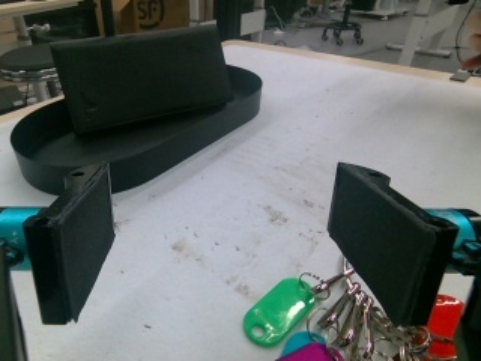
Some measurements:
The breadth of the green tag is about 21 mm.
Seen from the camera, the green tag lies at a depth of 176 mm.
